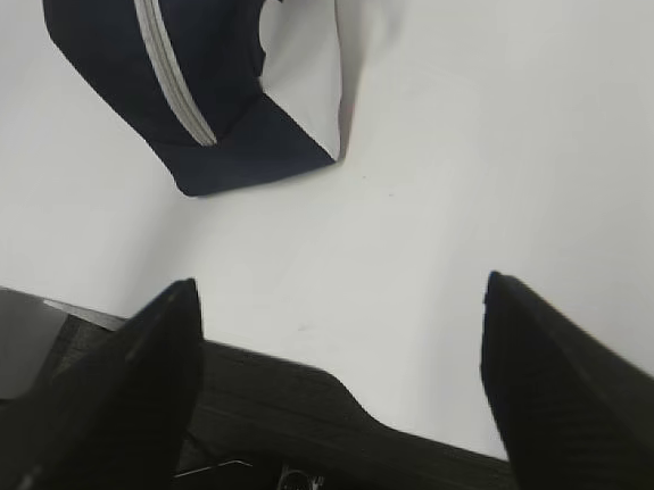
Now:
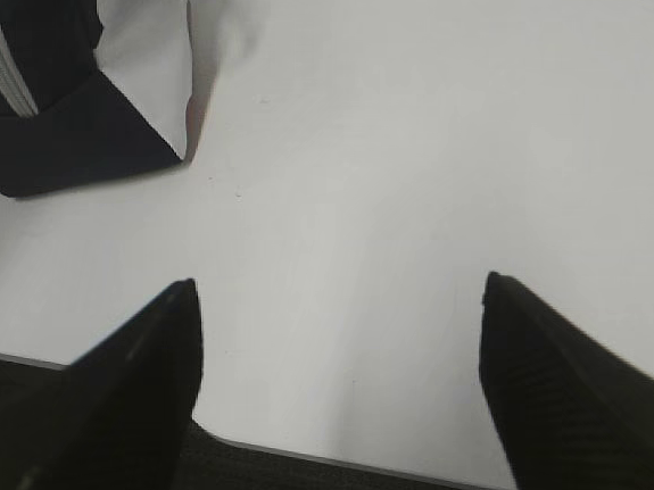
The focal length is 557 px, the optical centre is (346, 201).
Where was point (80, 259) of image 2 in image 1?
[254, 256]
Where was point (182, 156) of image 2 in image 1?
[335, 157]
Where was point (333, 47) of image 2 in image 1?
[481, 26]
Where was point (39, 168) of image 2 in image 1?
[216, 176]
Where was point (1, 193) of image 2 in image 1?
[185, 194]
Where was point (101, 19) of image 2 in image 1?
[263, 47]
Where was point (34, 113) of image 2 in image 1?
[213, 142]
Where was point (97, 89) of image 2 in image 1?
[262, 111]
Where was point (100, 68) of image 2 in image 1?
[264, 91]
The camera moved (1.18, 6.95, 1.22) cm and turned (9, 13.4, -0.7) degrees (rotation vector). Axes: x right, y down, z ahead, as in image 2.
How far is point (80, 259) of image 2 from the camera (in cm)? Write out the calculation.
Same point in image 1: (254, 256)
Lens distortion: small
With the camera's turn undone = (254, 256) rotated by (-9, -13.4, 0.7) degrees = (105, 352)
Disparity in y = 352 − 259 = 93 px
Pixels from centre = 352 − 201 = 151 px
Depth = (focal length × move down − pixels from centre × move ahead) ÷ disparity = (557 × 6.95 − 151 × 1.22) ÷ 93 = (3871.15 − 184.22) ÷ 93 = 3686.93 ÷ 93 = 39.6 cm
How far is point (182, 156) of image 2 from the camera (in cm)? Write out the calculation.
Same point in image 1: (335, 157)
Lens distortion: small
With the camera's turn undone = (335, 157) rotated by (-9, -13.4, 0.7) degrees = (201, 244)
Disparity in y = 244 − 156 = 88 px
Pixels from centre = 244 − 201 = 43 px
Depth = (focal length × move down − pixels from centre × move ahead) ÷ disparity = (557 × 6.95 − 43 × 1.22) ÷ 88 = (3871.15 − 52.46) ÷ 88 = 3818.69 ÷ 88 = 43.4 cm
